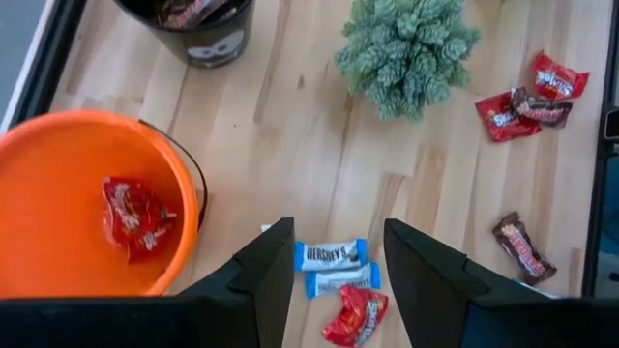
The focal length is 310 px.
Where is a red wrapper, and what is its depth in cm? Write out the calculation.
Location: (508, 126)
Edge pixels: (501, 95), (515, 138)
Apparent span = sqrt((515 - 501)**2 + (138 - 95)**2) = 45 px
Physical span ~ 6.5 cm
Depth = focal length * physical span / apparent span = 310 * 6.5 / 45 = 44.8 cm
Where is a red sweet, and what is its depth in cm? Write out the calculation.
Location: (559, 82)
Edge pixels: (535, 70), (582, 92)
Apparent span = sqrt((582 - 535)**2 + (92 - 70)**2) = 52 px
Physical span ~ 7.7 cm
Depth = focal length * physical span / apparent span = 310 * 7.7 / 52 = 45.9 cm
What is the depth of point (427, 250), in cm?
8.0
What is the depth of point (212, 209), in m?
0.375
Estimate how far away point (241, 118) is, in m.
0.390
